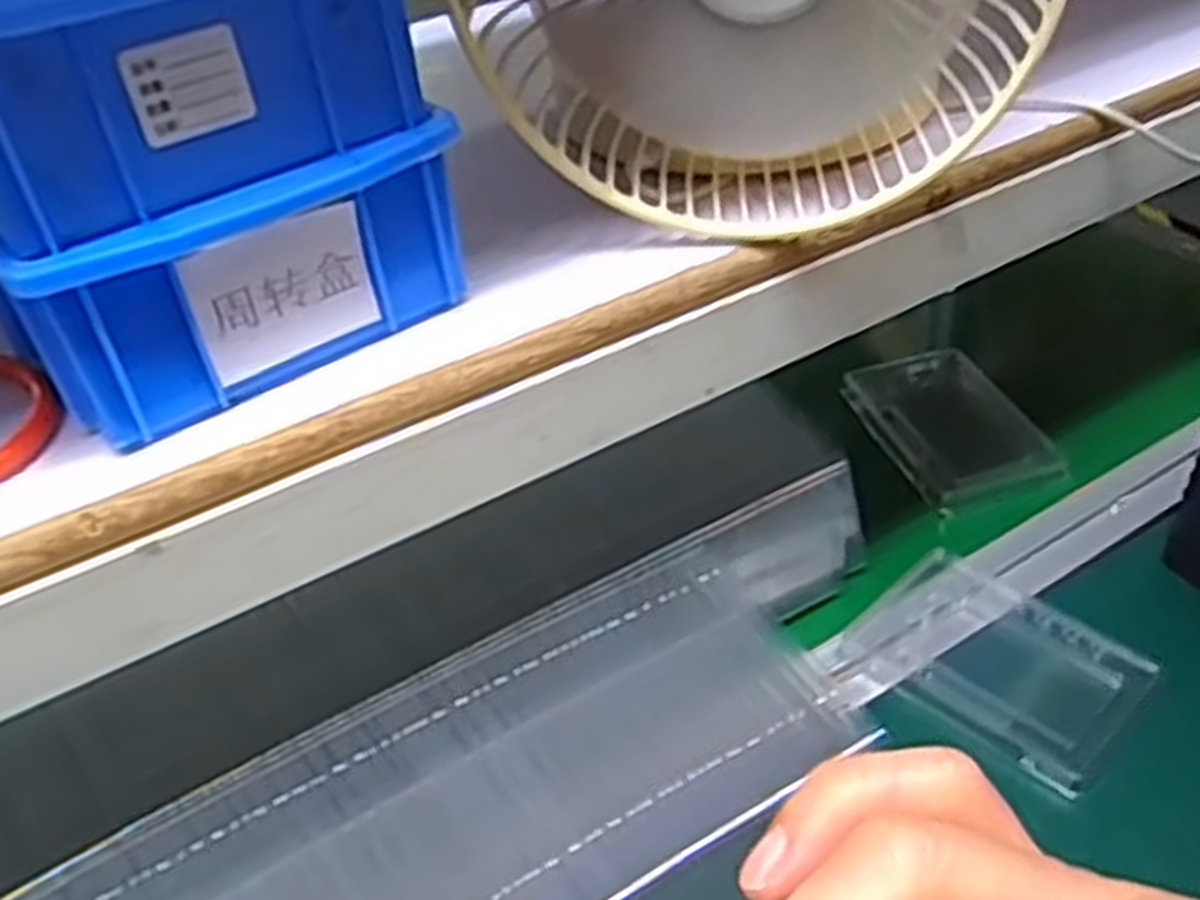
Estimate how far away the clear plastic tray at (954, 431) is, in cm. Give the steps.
Endpoints: (842, 378), (1065, 473)
True size ~ 14.4 cm
Size in the image = sqrt((1065 - 842)**2 + (473 - 378)**2) = 242 px
Focal length ~ 1180 px
Depth = focal length * true size / size in the image = 1180 * 14.4 / 242 = 70.2 cm
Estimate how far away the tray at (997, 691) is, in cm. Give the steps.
Endpoints: (871, 606), (1118, 735)
True size ~ 13.5 cm
Size in the image = sqrt((1118 - 871)**2 + (735 - 606)**2) = 279 px
Depth = focal length * true size / size in the image = 1180 * 13.5 / 279 = 57.1 cm
